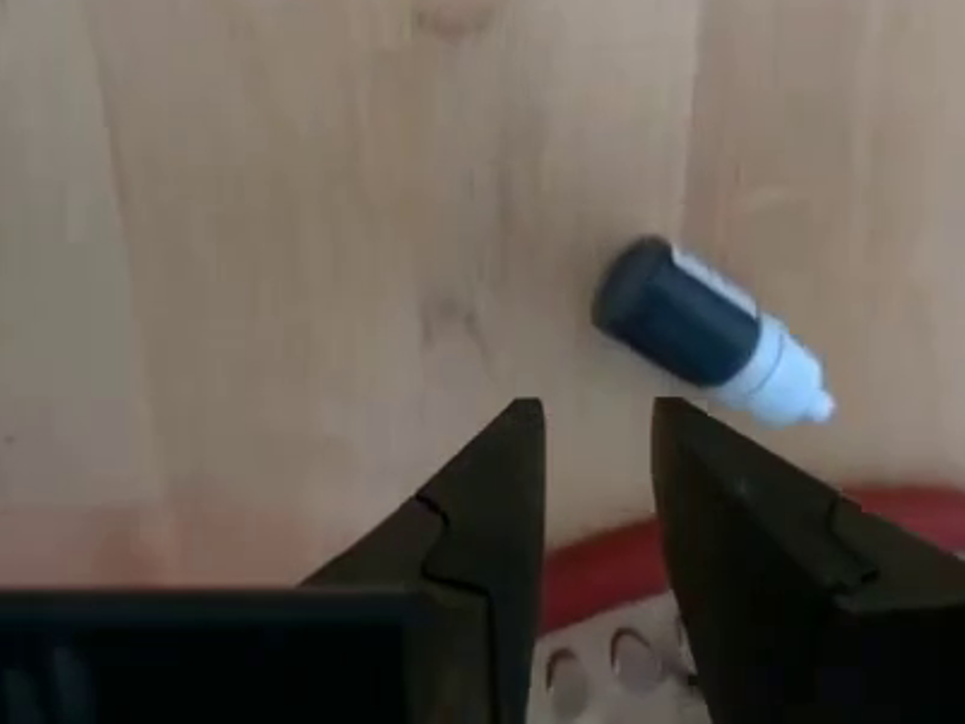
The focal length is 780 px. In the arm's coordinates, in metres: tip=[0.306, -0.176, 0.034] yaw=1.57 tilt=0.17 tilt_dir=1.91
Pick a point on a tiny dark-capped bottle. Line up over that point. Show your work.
Tiny dark-capped bottle: pixel (711, 330)
Spot straight below the gripper: (547, 340)
Offset right in the picture ≈ 0.024 m
Offset up in the picture ≈ 0.006 m
Picture right, in the arm's axes = (cos(yaw), sin(yaw)) = (cos(1.57), sin(1.57)) = (0.001, 1.000)
Picture up, in the arm's axes = (-sin(yaw), cos(yaw)) = (-1.000, 0.001)
Move = offset right × picture right + offset up × picture up = 0.024 × (0.001, 1.000) + 0.006 × (-1.000, 0.001) = (-0.006, 0.024) m
Goal = tip + move = (0.306, -0.176) + (-0.006, 0.024) = (0.300, -0.152) m
Length of the move = √((-0.006)² + 0.024²) = 0.025 m
Lined up to begin with (within 0.02 m)? 0.025 ≥ 0.02, so no
